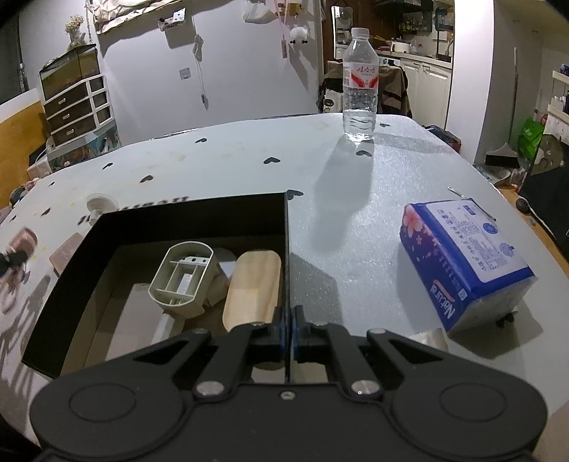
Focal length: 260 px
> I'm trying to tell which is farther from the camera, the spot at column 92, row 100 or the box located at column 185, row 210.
spot at column 92, row 100
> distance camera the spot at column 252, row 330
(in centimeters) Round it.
8
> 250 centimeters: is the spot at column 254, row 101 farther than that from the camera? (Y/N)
N.
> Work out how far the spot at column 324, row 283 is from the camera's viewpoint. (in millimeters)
230
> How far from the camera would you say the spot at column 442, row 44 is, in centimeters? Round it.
172
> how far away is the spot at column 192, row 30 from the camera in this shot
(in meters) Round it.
0.88
